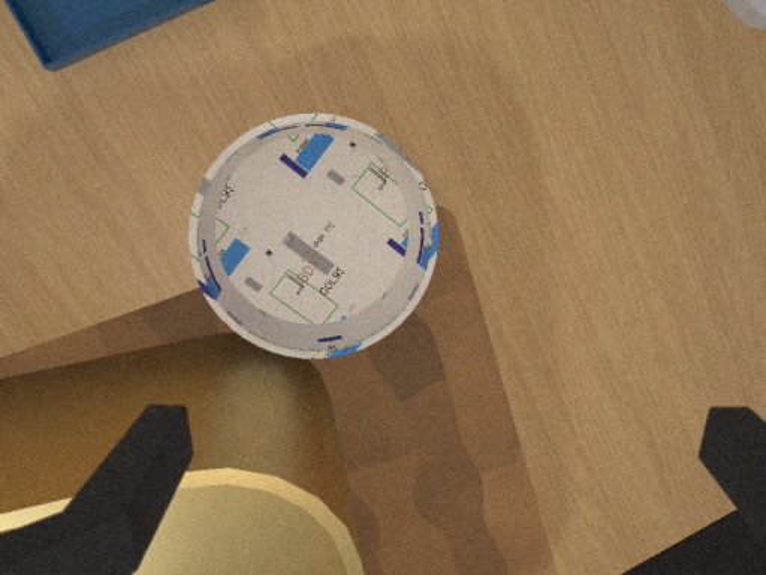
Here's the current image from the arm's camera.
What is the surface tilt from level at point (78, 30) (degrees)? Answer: approx. 0 degrees
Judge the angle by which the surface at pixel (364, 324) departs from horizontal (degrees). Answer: approx. 77 degrees
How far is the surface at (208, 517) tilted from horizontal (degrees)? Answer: approx. 0 degrees
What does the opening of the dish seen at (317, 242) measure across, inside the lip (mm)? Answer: approx. 127 millimeters
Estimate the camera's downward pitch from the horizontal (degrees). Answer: approx. 72 degrees
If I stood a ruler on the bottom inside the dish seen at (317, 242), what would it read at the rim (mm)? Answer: approx. 31 millimeters
